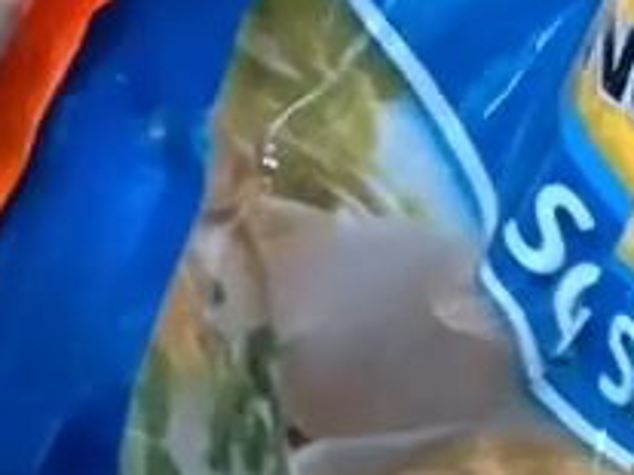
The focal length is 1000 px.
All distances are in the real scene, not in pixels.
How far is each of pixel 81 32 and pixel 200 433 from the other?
29 mm

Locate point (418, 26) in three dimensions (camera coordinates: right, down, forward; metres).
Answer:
(0.007, -0.015, 0.076)

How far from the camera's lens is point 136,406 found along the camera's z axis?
67 mm

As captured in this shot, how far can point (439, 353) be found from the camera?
0.260 ft

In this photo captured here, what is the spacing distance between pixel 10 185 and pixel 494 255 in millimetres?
37

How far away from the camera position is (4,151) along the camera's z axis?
0.211ft

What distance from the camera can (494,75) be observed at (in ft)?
0.26

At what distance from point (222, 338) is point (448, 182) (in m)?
0.02

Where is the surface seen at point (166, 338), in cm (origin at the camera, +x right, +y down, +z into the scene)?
(-1.1, 0.7, 7.1)

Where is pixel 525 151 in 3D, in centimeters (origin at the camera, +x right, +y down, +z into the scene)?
(1.6, -0.7, 8.1)

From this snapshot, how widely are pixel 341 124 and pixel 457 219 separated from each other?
0.44 inches

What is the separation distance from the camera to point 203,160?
70 mm

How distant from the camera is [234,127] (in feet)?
0.25

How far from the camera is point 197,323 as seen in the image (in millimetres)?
73

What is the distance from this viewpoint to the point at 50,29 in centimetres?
6.5

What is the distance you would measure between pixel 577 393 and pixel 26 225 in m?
0.05

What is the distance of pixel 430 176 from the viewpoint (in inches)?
3.00
